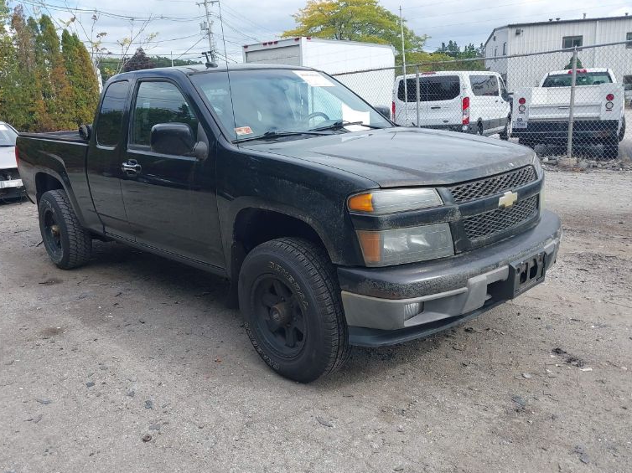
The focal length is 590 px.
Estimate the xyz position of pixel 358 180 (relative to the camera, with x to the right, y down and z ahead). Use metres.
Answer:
(0.21, -0.28, 2.96)

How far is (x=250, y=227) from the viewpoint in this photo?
370 cm

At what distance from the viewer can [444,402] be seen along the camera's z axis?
3210 mm

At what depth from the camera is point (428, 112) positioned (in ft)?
45.2

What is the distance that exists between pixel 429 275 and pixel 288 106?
1.90m

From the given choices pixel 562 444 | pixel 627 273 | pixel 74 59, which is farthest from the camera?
pixel 74 59

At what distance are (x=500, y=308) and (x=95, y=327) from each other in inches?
120

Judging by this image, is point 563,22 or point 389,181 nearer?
point 389,181

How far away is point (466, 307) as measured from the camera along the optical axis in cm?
304

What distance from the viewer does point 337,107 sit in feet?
14.8

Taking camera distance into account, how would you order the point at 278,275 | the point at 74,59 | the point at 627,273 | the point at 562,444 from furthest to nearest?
1. the point at 74,59
2. the point at 627,273
3. the point at 278,275
4. the point at 562,444

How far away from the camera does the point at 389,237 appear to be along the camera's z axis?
293cm

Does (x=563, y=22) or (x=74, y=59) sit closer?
(x=74, y=59)

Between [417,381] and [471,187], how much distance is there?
1163 mm

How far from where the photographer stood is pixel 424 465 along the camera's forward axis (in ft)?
8.85

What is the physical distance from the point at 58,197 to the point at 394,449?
178 inches

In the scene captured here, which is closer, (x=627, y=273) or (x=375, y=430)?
(x=375, y=430)

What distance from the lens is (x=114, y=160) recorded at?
188 inches

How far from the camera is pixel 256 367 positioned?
370 centimetres

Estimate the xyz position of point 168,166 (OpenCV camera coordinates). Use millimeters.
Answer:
(-1042, -499, 4142)

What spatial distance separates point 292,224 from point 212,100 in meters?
1.13

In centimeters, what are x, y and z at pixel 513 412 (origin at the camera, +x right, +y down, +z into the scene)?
(102, 91, 308)

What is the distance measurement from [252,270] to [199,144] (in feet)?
3.13
